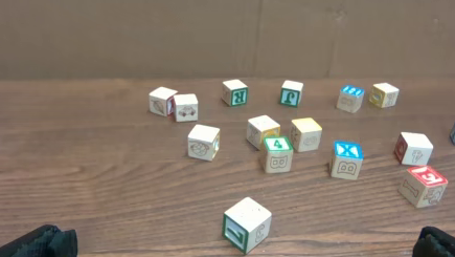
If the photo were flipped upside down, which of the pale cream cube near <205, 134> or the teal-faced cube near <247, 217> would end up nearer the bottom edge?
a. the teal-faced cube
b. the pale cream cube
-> b. the pale cream cube
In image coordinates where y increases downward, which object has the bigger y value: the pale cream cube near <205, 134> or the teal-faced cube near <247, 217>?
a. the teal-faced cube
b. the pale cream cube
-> a. the teal-faced cube
